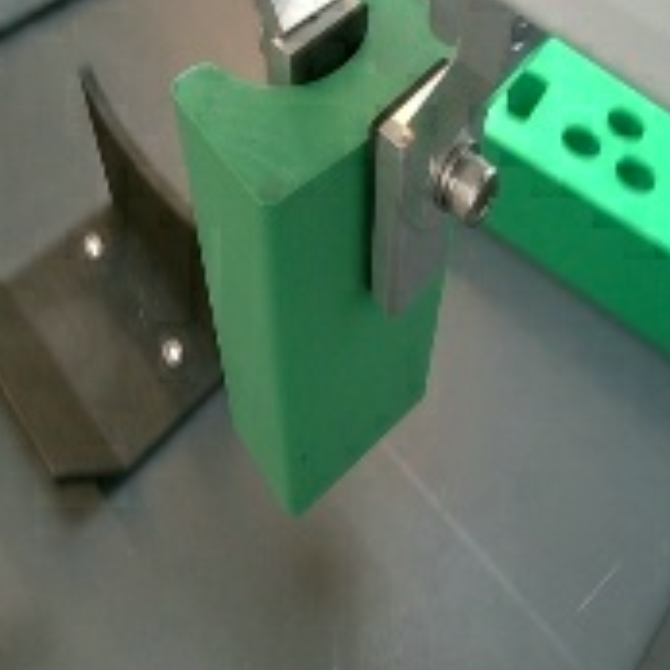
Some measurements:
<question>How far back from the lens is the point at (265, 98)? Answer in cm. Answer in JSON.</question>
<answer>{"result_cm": 13.7}</answer>
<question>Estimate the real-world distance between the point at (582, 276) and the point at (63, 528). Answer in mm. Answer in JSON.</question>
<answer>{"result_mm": 291}</answer>
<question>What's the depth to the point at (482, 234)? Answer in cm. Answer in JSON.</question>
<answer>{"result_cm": 37.2}</answer>
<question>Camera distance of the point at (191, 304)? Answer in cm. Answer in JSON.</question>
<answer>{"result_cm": 32.7}</answer>
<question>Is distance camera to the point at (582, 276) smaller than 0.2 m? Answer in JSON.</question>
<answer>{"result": false}</answer>
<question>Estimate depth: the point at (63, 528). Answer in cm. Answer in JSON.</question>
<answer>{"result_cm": 27.7}</answer>
